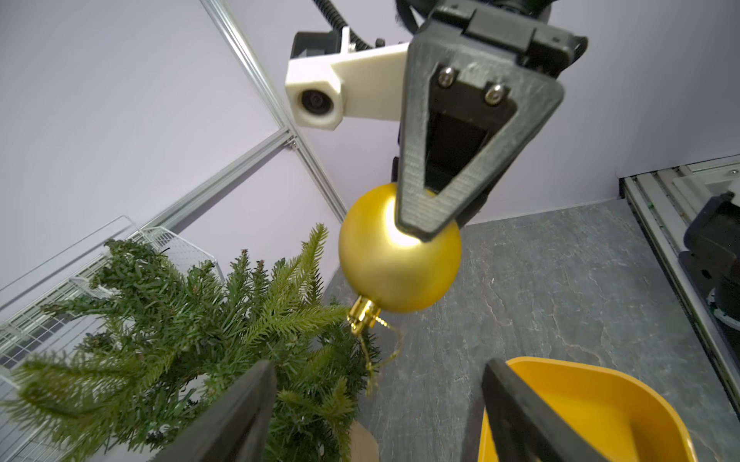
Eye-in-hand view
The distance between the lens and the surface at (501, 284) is forty-nine centimetres.
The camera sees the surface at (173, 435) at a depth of twenty-one centimetres.
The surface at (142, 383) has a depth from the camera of nineteen centimetres.
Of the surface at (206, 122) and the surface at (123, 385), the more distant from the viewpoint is the surface at (206, 122).
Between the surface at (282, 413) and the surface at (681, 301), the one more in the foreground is the surface at (282, 413).
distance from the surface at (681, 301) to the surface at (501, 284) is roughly twenty-three centimetres
